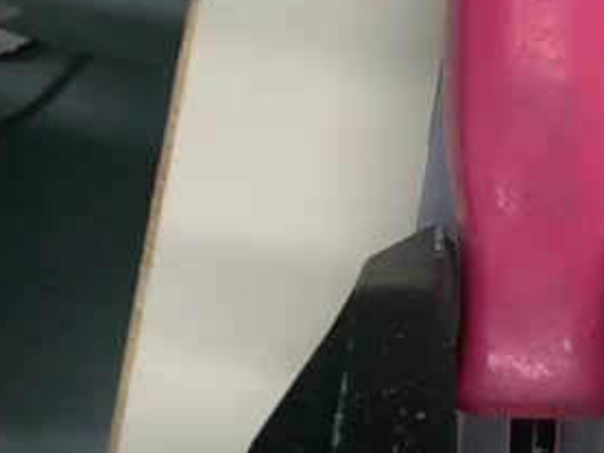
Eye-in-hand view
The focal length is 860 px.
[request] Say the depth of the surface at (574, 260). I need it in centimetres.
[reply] 9
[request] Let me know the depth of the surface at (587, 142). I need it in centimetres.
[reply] 9
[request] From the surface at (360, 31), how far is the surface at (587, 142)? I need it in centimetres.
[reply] 6
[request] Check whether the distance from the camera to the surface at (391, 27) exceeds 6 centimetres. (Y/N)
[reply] Y
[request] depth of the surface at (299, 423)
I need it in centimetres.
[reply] 7
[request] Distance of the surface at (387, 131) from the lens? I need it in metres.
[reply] 0.13
